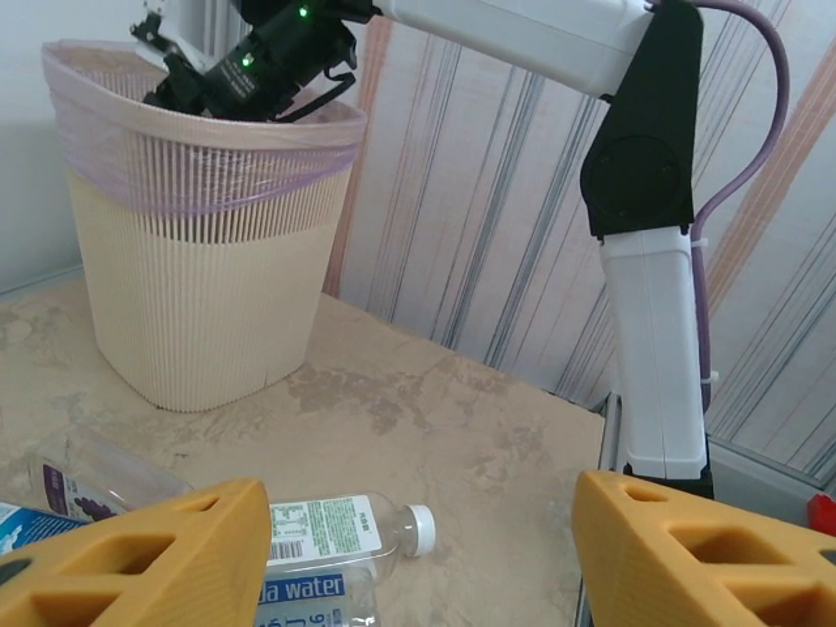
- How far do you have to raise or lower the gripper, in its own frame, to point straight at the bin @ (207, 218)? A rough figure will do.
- 4 cm down.
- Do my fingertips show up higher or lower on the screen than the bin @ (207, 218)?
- Lower.
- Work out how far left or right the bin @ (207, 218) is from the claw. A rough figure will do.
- 17 cm to the left.
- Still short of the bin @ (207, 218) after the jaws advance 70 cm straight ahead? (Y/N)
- N.
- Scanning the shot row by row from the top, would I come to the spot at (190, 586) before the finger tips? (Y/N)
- N.
